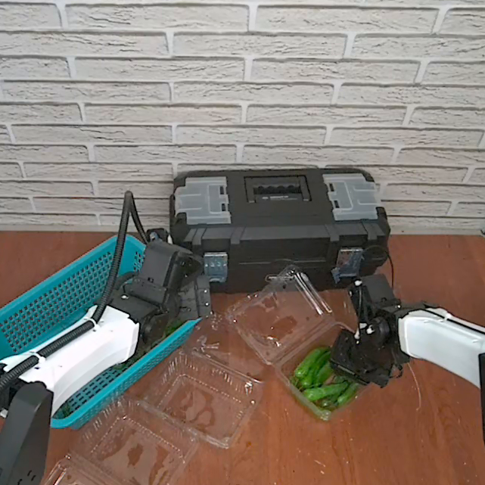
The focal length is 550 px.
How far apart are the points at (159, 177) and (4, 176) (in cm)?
33.2
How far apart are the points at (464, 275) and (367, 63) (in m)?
0.501
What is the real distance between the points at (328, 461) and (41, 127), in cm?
81.7
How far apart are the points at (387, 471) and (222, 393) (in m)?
0.300
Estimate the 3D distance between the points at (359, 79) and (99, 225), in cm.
63.7
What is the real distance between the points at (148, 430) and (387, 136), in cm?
72.8
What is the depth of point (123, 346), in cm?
64.4
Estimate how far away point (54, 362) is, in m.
0.547
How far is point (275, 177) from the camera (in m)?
1.116
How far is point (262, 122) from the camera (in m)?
1.068
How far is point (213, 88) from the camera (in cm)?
101.3
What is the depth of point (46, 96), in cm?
102.6
